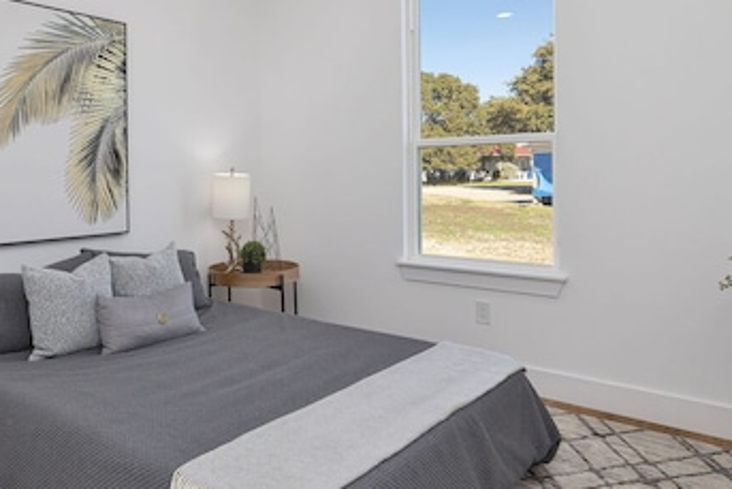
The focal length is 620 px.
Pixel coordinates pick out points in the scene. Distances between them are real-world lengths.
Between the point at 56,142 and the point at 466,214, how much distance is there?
245 centimetres

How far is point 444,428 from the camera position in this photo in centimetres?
216

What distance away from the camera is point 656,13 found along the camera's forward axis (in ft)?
10.5

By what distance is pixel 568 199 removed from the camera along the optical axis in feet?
11.6

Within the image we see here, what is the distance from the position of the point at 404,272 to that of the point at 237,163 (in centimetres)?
144

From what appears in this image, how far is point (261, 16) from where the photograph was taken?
4497 mm

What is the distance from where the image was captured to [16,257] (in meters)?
2.98

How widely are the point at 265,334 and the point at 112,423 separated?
1.14 metres

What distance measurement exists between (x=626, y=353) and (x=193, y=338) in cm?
217

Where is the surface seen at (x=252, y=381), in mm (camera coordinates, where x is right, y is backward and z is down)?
(-455, -2417, 524)

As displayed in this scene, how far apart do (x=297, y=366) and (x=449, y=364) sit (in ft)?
2.00

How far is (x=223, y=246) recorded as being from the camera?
4.36m

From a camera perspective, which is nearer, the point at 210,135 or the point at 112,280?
the point at 112,280

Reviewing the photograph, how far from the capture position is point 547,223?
12.1 ft

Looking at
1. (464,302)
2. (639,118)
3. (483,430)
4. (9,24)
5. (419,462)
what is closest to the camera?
(419,462)

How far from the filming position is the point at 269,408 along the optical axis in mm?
2163

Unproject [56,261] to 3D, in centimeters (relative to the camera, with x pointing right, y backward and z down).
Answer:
(-171, -317, 10)

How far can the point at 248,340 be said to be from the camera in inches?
116

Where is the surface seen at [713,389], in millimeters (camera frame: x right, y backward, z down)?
(1554, -3284, 643)

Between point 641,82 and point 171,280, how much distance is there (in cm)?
256

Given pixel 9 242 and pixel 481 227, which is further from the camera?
pixel 481 227

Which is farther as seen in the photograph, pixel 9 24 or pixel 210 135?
pixel 210 135

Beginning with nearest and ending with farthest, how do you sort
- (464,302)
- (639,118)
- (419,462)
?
1. (419,462)
2. (639,118)
3. (464,302)
